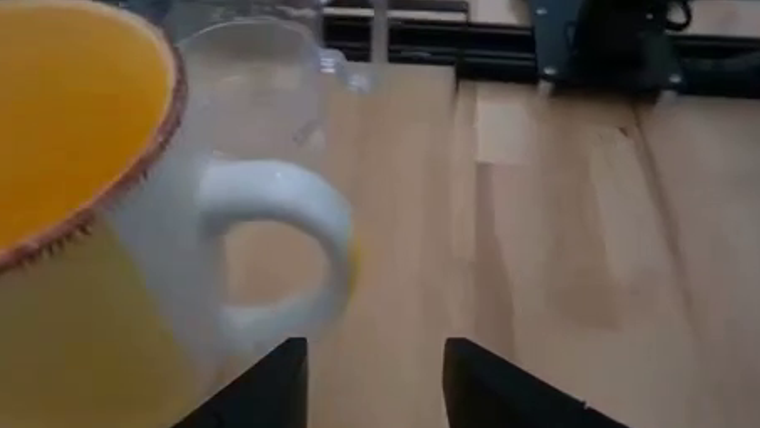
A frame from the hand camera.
Relative to the end effector, the white handle at 299,254 falls on the left.
The camera depth at the white handle at 299,254 is 0.394 metres.
